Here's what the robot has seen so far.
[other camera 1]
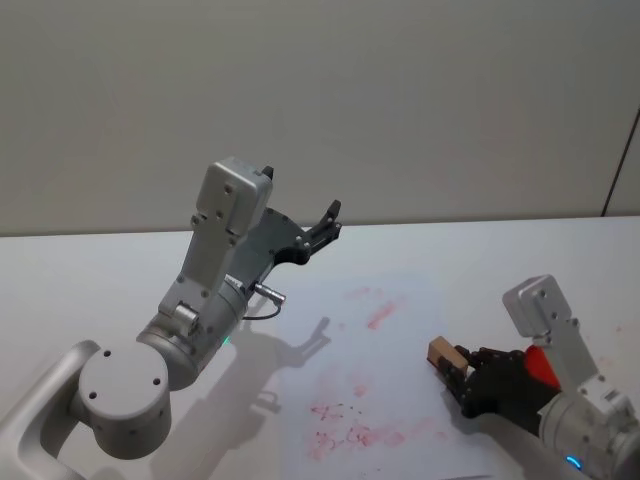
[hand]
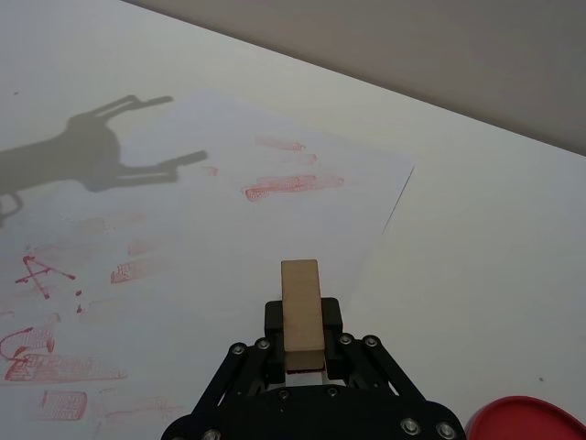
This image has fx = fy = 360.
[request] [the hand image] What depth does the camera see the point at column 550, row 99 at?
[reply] 0.300m
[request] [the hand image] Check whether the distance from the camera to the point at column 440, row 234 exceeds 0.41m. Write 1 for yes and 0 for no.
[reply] 0
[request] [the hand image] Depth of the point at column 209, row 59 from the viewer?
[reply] 0.359m
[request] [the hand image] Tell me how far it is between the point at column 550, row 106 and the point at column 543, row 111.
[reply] 0.006m
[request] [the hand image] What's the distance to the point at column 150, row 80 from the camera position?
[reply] 0.345m
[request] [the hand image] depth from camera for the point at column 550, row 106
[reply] 0.304m
